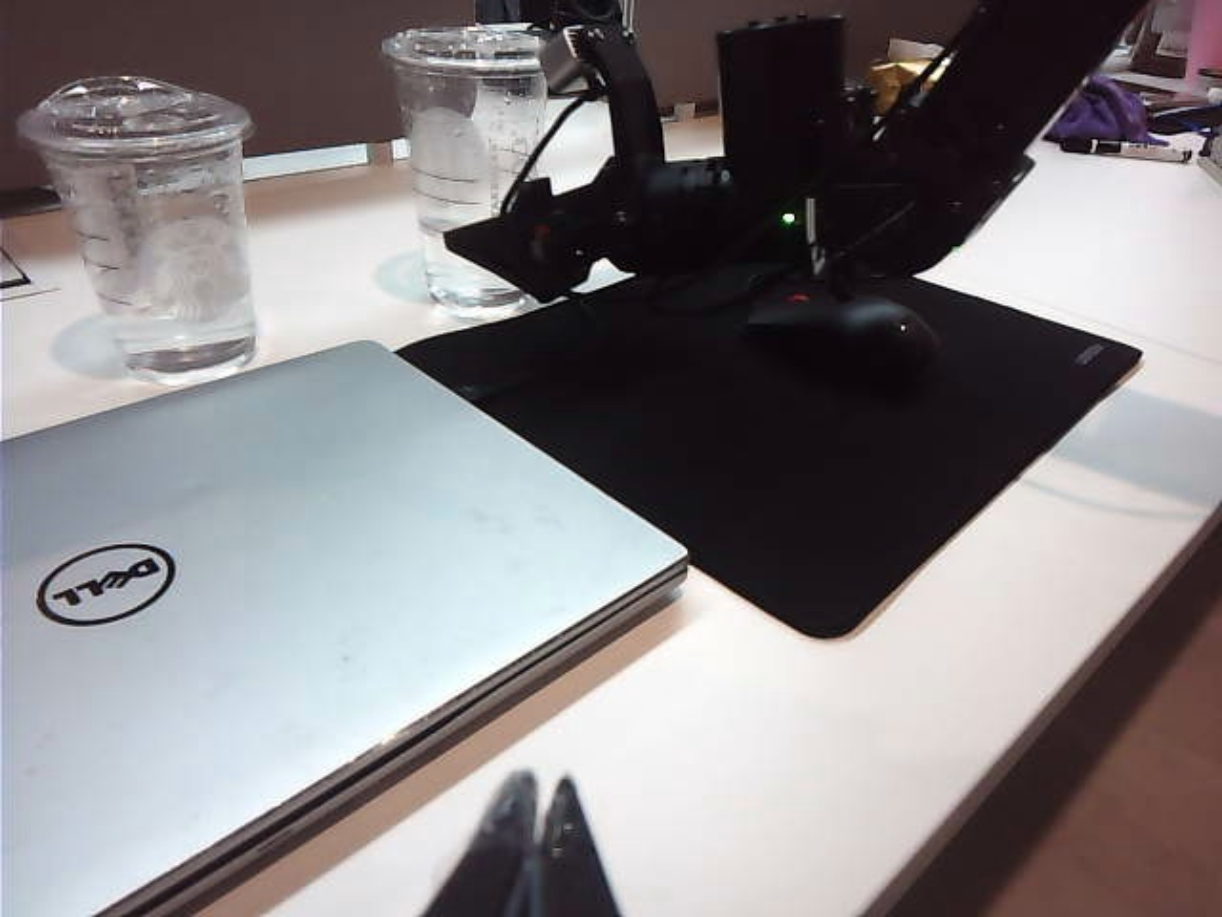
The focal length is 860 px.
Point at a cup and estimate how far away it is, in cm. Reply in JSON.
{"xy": [142, 153], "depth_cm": 37.2}
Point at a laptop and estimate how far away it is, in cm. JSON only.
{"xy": [287, 574], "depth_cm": 29.5}
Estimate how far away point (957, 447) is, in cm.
42.9
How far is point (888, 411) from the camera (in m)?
0.456
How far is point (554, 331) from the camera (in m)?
0.510
